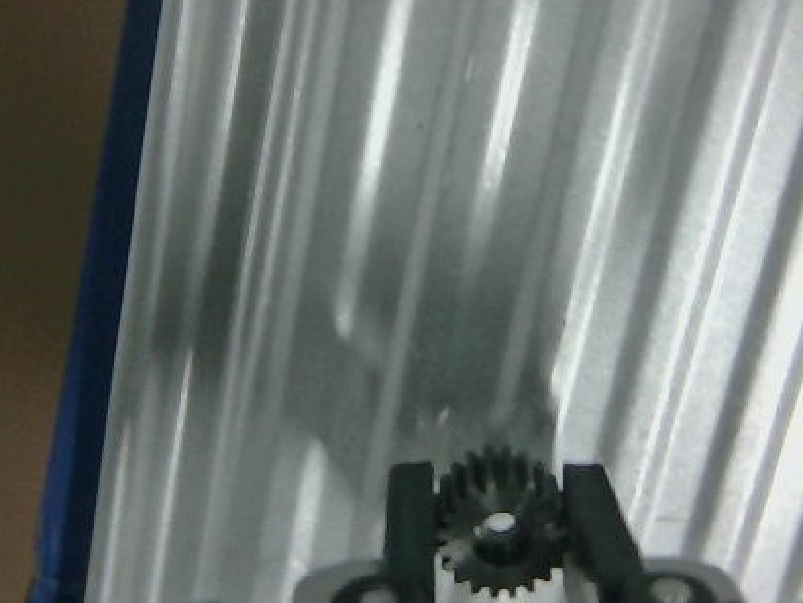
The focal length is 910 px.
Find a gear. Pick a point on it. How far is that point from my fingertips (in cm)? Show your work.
Where the fingertips would meet: pixel (497, 523), depth ≈ 16.0 cm
Gear: pixel (497, 503), depth ≈ 14.2 cm
Ahead = object depth - fingertip depth = 14.2 - 16.0 = -1.8 cm
Right of the fingertips ≈ -0.1 cm
Down from the fingertips ≈ -1.0 cm
Total distance = √(ahead² + right² + down²) = √((-1.8)² + (-0.1)² + (-1.0)²) = 2.1 cm
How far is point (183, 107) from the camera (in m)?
0.149
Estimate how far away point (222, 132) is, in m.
0.151
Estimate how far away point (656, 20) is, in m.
0.148
